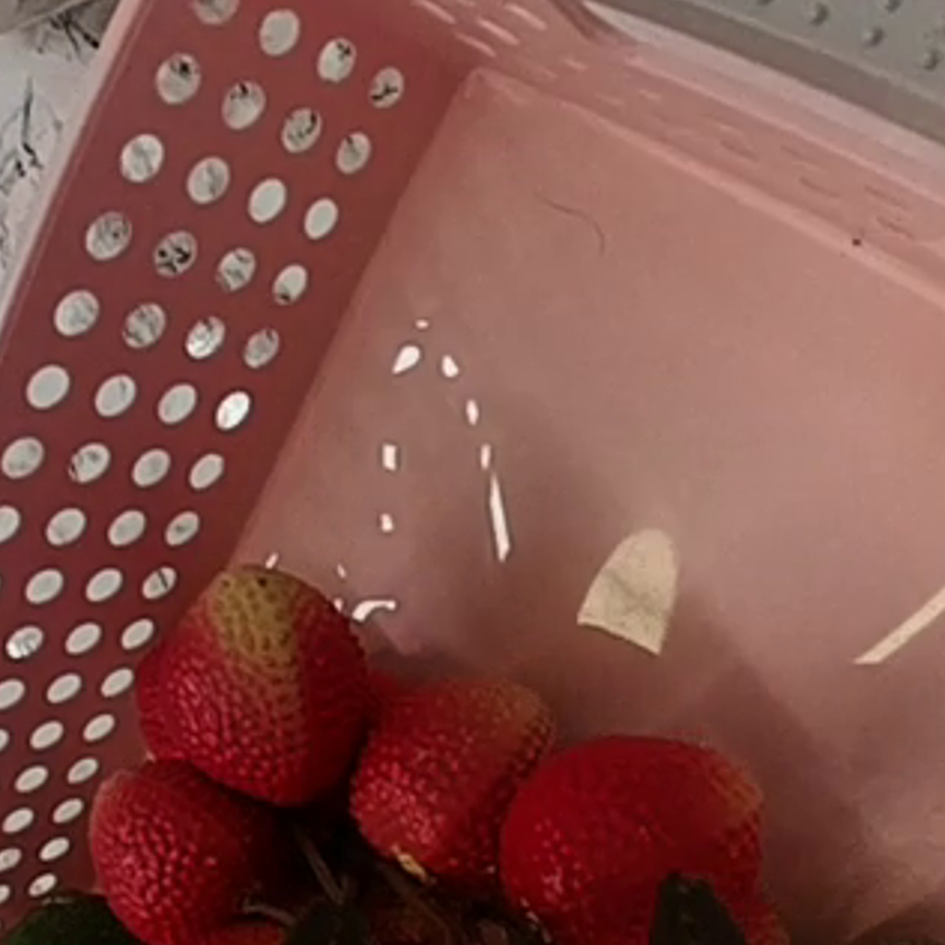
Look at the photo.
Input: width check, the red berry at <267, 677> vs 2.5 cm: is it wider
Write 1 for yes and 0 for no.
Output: 1
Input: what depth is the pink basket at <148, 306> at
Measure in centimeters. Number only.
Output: 18
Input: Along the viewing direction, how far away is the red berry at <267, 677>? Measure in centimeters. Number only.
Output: 16
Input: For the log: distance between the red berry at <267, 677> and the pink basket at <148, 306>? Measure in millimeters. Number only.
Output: 73
